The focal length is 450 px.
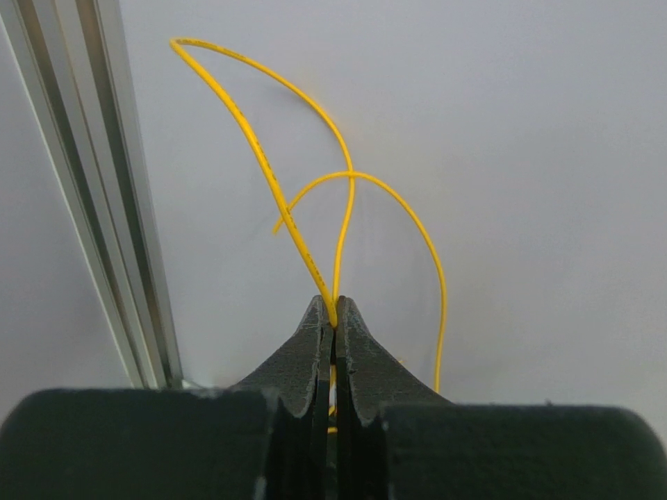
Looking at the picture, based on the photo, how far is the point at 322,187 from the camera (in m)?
0.20

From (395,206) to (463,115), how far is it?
0.161ft

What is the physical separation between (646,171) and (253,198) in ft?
0.53

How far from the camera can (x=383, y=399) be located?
7.2cm

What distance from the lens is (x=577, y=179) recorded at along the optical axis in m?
0.15

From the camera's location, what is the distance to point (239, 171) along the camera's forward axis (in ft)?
0.71

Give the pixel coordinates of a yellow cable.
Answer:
(303, 198)

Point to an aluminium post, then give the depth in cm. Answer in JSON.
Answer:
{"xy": [94, 187], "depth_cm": 23.0}

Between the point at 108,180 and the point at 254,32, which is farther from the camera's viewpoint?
the point at 108,180

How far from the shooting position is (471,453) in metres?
0.03

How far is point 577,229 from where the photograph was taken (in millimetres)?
161

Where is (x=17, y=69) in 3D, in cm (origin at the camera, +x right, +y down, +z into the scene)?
(-13.1, -7.5, 18.6)

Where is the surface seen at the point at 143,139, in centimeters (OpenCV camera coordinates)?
(-9.8, -5.7, 23.2)

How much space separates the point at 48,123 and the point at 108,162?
3.0 centimetres

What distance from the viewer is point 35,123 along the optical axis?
203 mm

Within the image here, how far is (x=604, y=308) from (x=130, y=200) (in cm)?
23.6

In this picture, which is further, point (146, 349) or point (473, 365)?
point (146, 349)

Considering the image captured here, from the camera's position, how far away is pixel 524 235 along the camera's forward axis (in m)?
0.17

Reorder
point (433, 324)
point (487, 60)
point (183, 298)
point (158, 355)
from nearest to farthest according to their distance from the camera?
point (487, 60) < point (433, 324) < point (183, 298) < point (158, 355)
